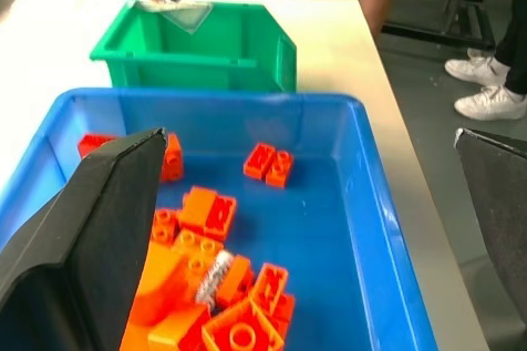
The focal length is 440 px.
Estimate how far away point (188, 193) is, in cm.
31.7
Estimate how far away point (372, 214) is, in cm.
25.9
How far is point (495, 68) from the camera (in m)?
1.572
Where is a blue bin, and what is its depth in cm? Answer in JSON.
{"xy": [329, 226], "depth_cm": 30.4}
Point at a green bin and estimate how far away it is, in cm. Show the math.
Pixel: (236, 48)
Edge pixels: (99, 42), (295, 48)
Size in pixels = √((295 - 99)² + (48 - 42)²) = 196 px
Actual size ≈ 18.4 cm
Depth = focal length × actual size / size in pixels = 440 × 18.4 / 196 = 41.3 cm
